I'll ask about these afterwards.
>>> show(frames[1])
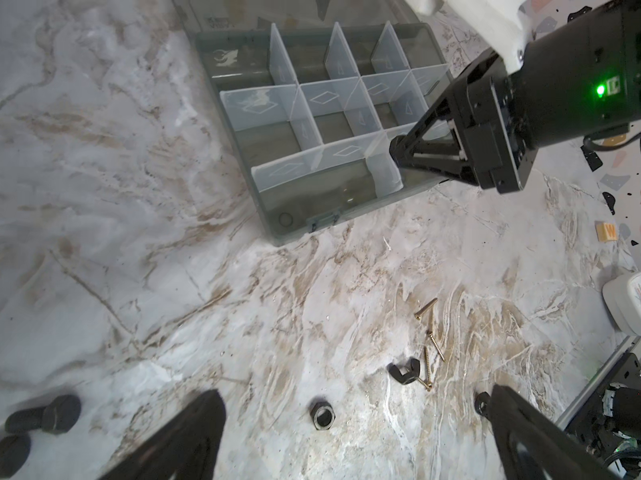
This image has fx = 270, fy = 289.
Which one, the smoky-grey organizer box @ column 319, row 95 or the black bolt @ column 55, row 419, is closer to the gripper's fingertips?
The black bolt.
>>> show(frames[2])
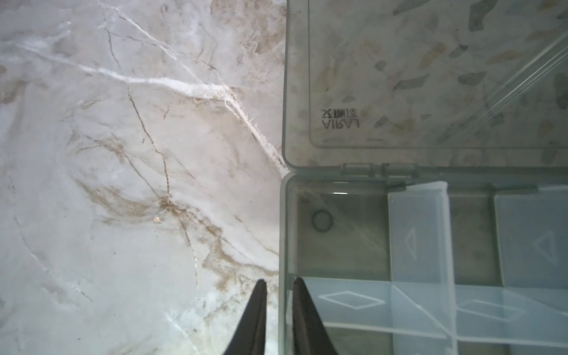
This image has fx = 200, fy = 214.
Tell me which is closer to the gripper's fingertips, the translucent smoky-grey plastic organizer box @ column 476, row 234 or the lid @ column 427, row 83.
The translucent smoky-grey plastic organizer box.
